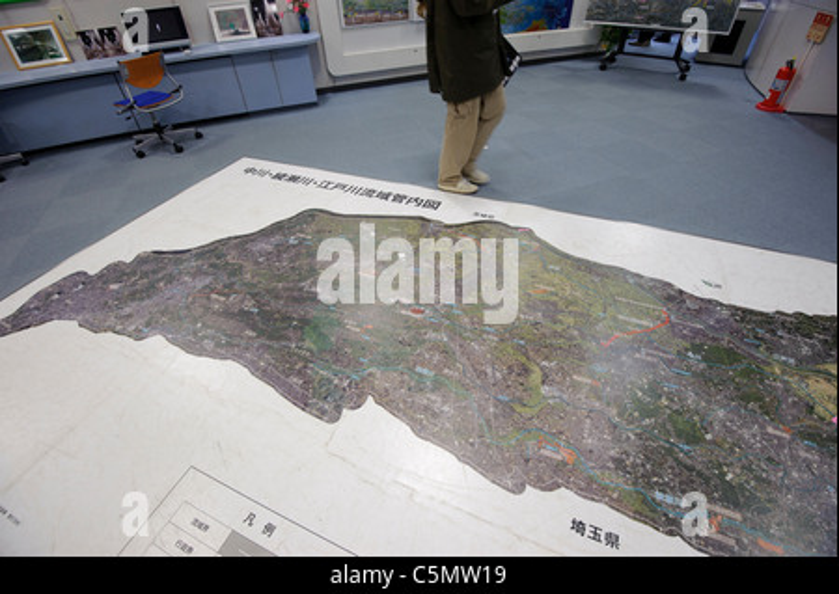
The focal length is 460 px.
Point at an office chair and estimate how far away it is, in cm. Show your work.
Position in the image: (150, 99)
Opposite edges: (138, 58), (176, 151)
Apparent span = √((176 − 138)² + (151 − 58)²) = 100 px
Physical span ≈ 85.2 cm
Distance = focal length × physical span / apparent span = 460 × 85.2 / 100 = 391.9 cm
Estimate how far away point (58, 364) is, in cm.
233.2
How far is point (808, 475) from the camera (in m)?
1.809
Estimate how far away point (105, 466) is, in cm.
199.3
